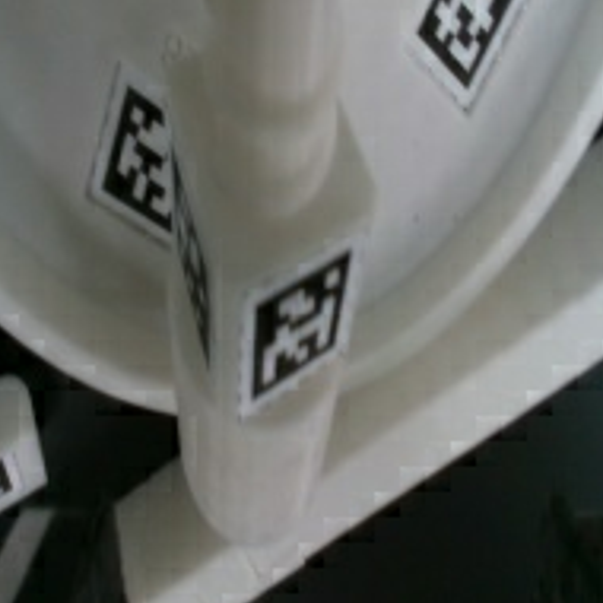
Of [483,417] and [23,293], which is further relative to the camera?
[483,417]

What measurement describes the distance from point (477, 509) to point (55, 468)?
17.8 centimetres

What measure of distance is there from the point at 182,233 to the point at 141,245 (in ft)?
0.20

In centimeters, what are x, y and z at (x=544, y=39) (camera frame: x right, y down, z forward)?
(6.8, -4.1, 13.9)

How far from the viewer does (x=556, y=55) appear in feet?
0.46

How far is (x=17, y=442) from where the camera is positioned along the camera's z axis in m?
0.15

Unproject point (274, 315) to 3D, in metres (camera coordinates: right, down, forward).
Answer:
(-0.005, 0.001, 0.092)

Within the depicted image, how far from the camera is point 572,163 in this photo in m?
0.14

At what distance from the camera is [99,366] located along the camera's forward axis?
0.468 ft

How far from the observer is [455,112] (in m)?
0.14

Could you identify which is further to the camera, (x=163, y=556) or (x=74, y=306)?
(x=163, y=556)

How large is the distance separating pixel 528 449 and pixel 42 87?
20.1cm

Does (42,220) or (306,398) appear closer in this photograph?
(306,398)

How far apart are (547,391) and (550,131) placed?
0.154 ft

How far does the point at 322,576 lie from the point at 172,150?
0.557ft

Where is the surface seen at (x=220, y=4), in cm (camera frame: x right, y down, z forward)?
(-1.2, -2.6, 7.7)

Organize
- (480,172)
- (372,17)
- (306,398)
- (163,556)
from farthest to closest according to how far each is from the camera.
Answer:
(163,556) > (480,172) > (372,17) > (306,398)

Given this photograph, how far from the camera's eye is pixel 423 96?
141 mm

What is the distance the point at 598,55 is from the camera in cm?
13.3

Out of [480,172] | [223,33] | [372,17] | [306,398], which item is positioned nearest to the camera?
[223,33]

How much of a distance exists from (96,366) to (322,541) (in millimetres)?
79

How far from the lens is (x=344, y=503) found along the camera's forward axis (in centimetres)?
16.6

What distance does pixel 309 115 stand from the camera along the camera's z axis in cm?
8.2
